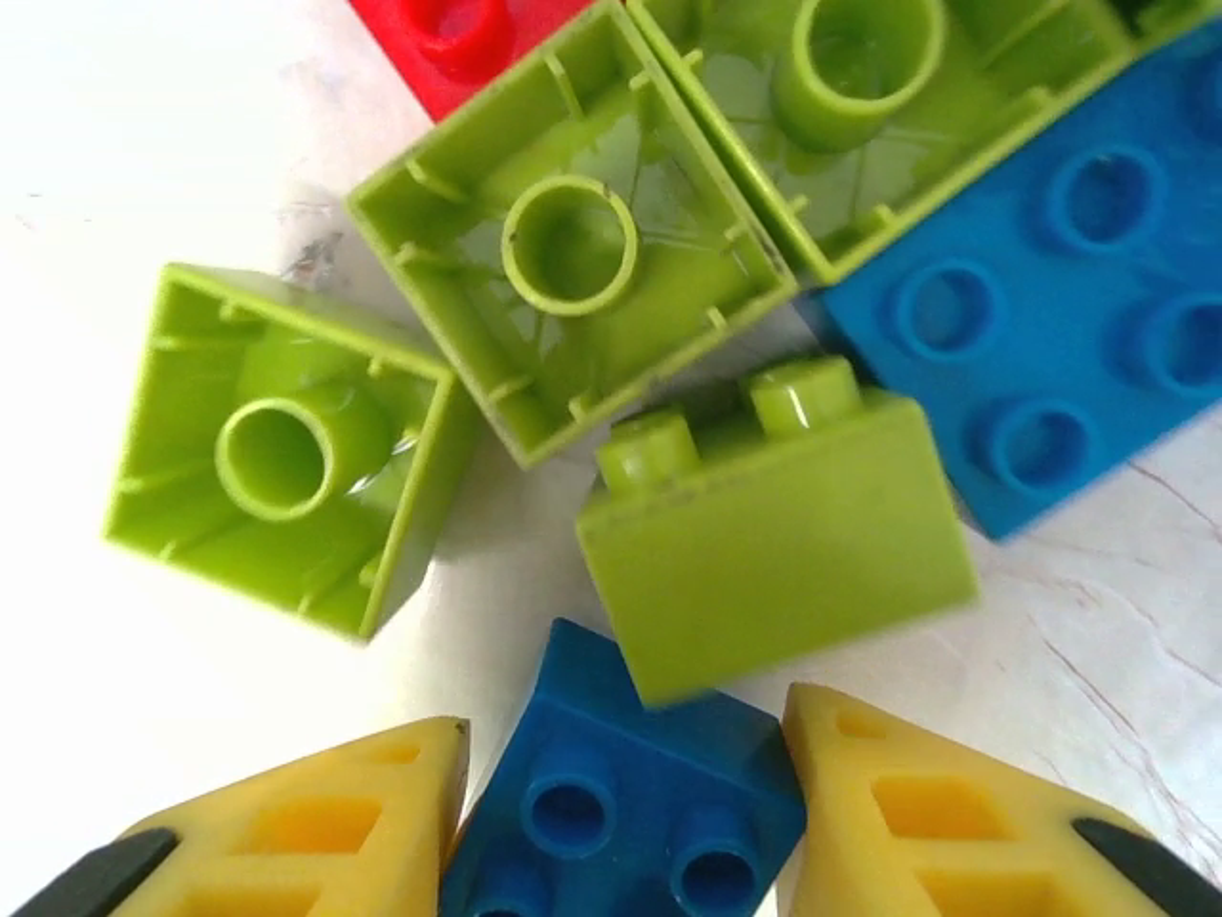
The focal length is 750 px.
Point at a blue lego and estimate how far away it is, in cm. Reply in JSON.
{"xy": [621, 810], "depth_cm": 7.4}
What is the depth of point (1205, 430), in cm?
9.1
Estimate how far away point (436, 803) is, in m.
0.070
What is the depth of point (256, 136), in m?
0.094
